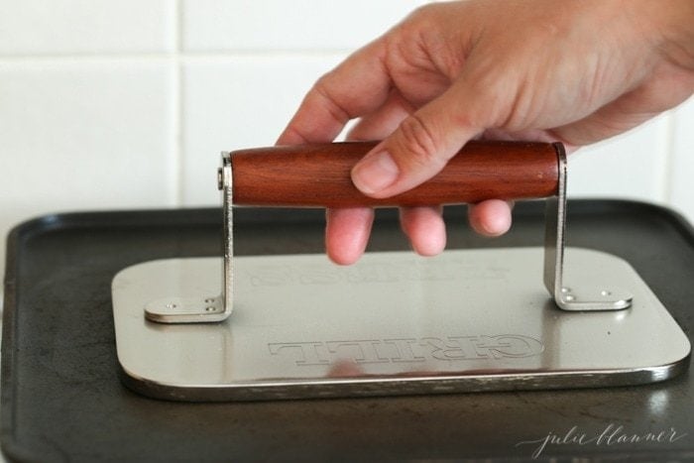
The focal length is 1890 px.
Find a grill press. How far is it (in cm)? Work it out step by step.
Location: (390, 296)
Edges: (116, 304), (655, 296)
Size in the image = √((655 - 116)² + (304 - 296)²) = 539 px
Physical size ≈ 20.3 cm
Distance = focal length × physical size / size in the image = 1890 × 20.3 / 539 = 71.2 cm
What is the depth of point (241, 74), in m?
0.839
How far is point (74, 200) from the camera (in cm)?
84.5
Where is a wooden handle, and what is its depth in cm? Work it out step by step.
Location: (338, 186)
Edges: (234, 177), (558, 172)
Size in the image = √((558 - 234)² + (177 - 172)²) = 324 px
Physical size ≈ 12.1 cm
Distance = focal length × physical size / size in the image = 1890 × 12.1 / 324 = 70.6 cm
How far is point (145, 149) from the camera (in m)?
0.842
